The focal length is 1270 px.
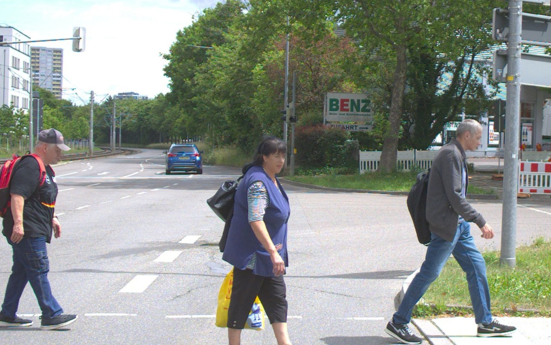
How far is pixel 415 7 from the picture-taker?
42.0 metres

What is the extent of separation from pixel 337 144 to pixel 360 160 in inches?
50.3

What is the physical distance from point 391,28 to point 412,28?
2.42 m

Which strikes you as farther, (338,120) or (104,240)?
(338,120)

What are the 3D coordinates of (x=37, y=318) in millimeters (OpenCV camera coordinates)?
(-1911, 1163, 10174)

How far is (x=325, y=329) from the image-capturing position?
10652 millimetres

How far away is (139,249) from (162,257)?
1.12 m

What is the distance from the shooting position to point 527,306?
11.3 m

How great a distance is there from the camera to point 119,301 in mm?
12107

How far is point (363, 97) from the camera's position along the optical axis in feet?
181

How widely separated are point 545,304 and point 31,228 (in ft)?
15.2

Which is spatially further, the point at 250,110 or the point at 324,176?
the point at 250,110

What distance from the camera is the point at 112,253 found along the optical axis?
55.5 feet

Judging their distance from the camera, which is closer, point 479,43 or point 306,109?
point 479,43

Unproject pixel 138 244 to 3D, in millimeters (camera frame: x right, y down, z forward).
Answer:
(-1961, 1028, 18166)

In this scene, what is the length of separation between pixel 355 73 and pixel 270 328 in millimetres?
44177

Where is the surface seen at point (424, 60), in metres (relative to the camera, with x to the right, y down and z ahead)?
(6.40, -4.74, 54.25)

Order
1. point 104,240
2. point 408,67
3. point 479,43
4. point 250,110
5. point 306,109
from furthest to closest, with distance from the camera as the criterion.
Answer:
1. point 250,110
2. point 306,109
3. point 408,67
4. point 479,43
5. point 104,240

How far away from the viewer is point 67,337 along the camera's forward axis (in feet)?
32.6

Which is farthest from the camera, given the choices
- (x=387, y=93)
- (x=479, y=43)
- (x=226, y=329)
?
(x=387, y=93)

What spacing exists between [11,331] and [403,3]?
36397mm

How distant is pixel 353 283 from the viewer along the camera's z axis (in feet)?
45.6

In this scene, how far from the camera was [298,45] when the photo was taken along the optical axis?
5812cm
